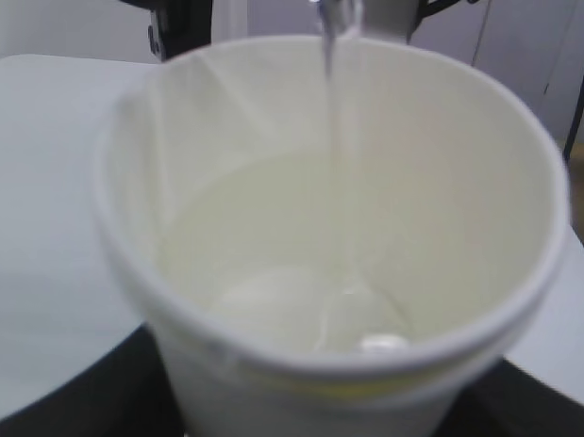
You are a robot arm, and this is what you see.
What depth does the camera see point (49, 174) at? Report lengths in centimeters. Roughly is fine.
33 cm
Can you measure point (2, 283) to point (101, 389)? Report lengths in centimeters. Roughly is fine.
22 cm
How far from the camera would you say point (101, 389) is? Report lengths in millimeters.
64 mm
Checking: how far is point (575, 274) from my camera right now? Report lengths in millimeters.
269 mm
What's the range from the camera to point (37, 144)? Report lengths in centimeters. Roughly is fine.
36 cm
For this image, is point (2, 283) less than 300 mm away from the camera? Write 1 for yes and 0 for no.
1
